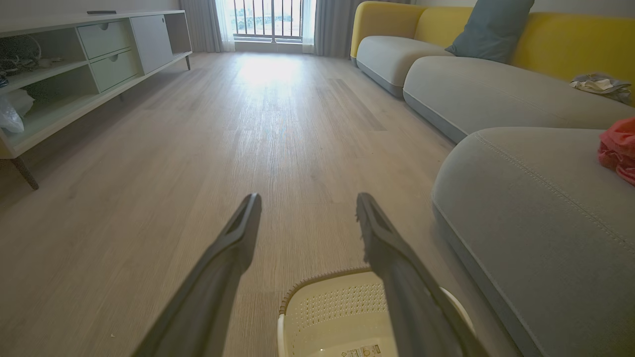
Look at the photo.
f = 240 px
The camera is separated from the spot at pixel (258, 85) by 1.989 m.
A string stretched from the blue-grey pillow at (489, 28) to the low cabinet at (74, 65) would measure 2.163 m.
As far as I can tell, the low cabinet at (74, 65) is 0.961 m from the camera.
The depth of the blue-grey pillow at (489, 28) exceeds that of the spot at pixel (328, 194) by 0.546 m.
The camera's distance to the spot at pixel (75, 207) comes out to 0.779 m.
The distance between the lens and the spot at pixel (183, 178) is 0.931 m.
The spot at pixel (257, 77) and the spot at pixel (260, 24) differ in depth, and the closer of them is the spot at pixel (257, 77).
